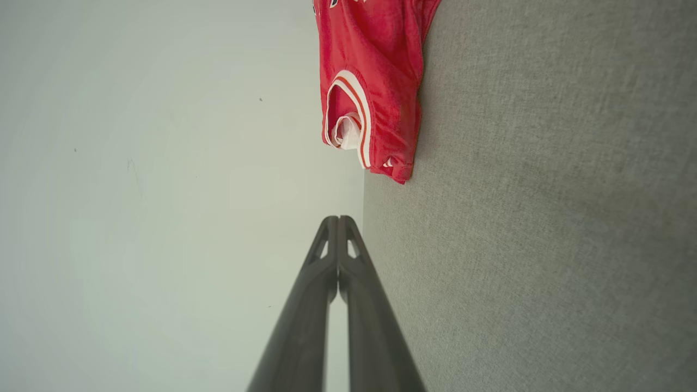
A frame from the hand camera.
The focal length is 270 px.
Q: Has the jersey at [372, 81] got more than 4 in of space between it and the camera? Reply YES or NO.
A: YES
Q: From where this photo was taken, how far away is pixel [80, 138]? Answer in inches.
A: approx. 21.4 in
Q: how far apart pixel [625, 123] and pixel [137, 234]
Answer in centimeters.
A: approx. 81.4 cm
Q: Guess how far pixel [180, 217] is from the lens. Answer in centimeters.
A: approx. 63.5 cm
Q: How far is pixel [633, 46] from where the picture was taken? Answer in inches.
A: approx. 3.0 in
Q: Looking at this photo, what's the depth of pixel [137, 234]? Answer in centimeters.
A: approx. 63.5 cm
